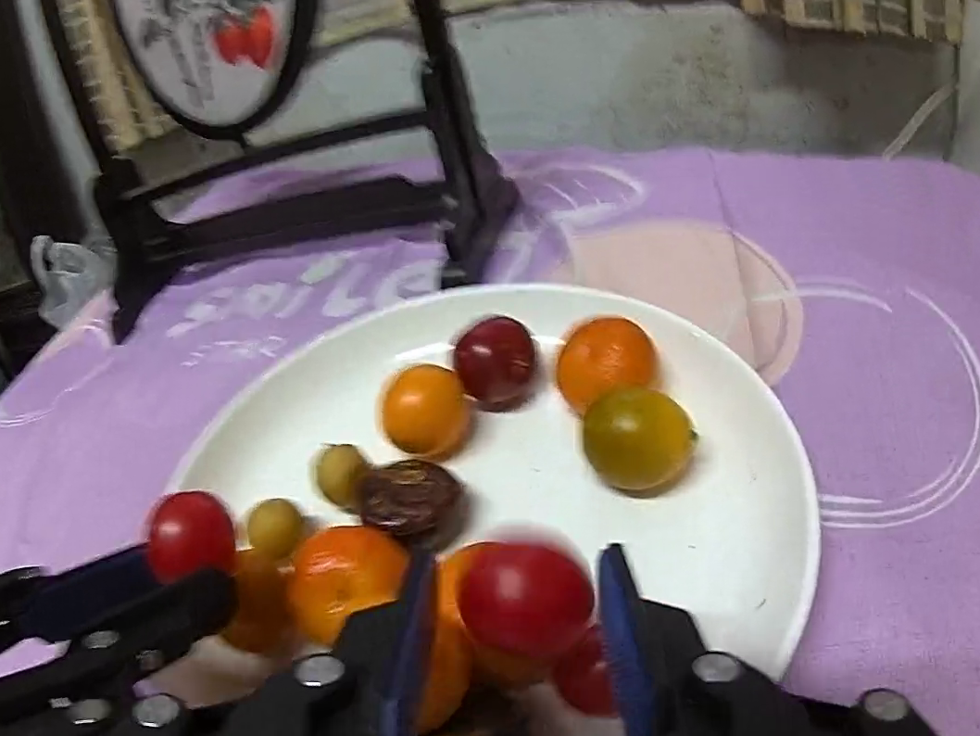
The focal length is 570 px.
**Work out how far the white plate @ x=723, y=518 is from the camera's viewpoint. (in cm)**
19.5 cm

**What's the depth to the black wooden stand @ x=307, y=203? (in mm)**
385 mm

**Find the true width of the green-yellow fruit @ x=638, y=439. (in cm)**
4.3 cm

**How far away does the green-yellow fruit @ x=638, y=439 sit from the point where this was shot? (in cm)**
19.5 cm

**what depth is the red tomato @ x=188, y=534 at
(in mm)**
131 mm

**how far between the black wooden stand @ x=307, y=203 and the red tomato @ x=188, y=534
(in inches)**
12.9 in

